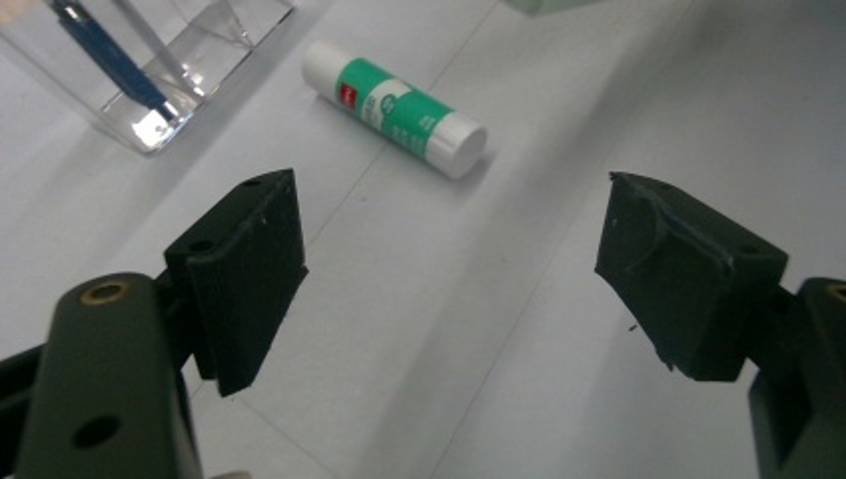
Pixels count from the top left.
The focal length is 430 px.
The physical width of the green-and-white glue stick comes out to 0.023 m.
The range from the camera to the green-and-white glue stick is 0.177 m.
